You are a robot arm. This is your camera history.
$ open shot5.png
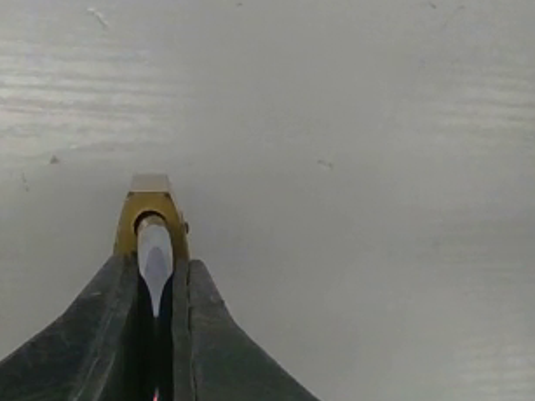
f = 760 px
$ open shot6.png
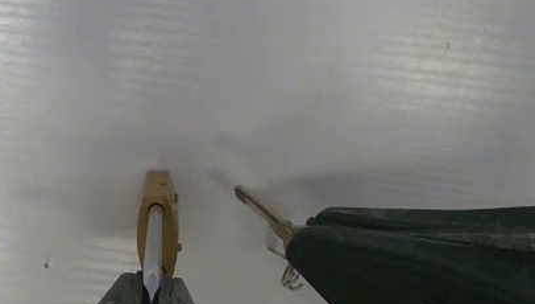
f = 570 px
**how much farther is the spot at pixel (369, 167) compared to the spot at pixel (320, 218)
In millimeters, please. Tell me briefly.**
47 mm, approximately.

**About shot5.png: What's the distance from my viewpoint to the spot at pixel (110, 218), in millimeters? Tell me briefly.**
244 mm or so.

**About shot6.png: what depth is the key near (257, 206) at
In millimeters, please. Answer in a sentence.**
Its depth is about 206 mm.

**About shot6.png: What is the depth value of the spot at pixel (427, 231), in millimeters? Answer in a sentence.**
It's 149 mm away.

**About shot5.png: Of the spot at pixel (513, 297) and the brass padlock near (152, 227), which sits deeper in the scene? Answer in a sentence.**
It would be the spot at pixel (513, 297).

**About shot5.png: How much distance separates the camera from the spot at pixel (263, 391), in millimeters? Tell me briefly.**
Somewhere near 83 mm.

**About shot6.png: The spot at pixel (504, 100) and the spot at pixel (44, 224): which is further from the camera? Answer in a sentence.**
The more distant is the spot at pixel (504, 100).

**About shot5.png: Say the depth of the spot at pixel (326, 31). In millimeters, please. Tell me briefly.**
Somewhere near 260 mm.

